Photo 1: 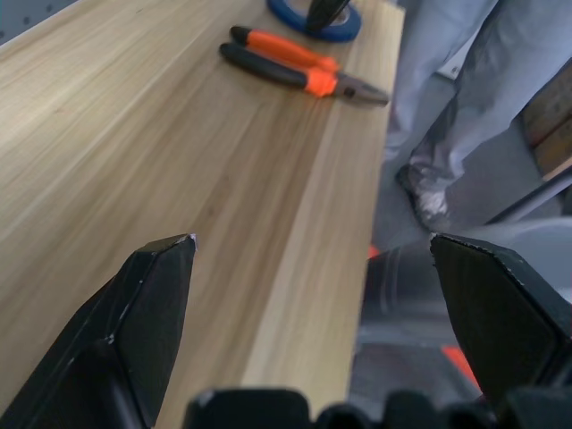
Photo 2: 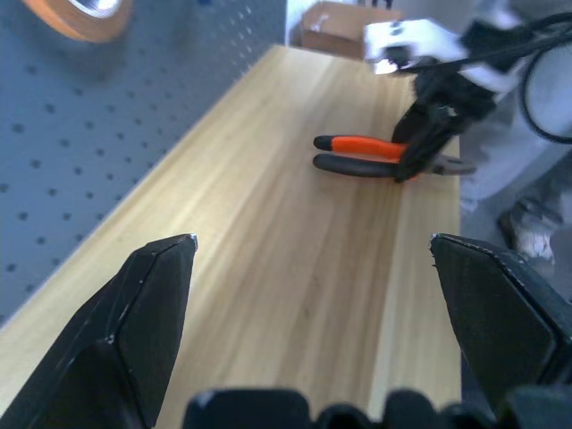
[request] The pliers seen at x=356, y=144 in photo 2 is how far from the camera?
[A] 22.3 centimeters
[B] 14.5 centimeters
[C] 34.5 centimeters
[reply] C
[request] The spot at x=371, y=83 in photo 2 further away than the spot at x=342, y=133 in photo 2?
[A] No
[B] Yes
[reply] B
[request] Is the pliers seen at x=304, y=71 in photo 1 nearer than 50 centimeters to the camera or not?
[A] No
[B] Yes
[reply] B
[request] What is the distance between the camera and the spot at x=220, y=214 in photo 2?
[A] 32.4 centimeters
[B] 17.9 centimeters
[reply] A
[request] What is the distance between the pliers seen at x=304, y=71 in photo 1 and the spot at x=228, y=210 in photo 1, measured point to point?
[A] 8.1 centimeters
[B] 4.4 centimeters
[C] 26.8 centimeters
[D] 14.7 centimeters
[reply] D
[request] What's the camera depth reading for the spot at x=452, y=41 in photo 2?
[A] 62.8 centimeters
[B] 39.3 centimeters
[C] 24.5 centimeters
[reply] C
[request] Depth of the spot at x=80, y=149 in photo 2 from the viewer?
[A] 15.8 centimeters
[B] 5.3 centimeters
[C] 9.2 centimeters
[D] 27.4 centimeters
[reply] D
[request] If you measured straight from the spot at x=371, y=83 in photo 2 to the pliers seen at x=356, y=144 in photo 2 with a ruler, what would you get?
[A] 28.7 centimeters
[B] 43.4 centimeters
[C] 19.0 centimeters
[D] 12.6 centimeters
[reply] C
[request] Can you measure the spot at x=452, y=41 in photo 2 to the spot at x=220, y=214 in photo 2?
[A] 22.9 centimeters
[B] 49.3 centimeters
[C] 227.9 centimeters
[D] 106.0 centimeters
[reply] A
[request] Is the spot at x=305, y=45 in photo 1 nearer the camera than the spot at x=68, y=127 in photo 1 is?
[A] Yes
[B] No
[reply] B
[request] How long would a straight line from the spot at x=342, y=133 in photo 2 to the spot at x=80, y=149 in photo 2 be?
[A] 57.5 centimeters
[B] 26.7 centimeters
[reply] B
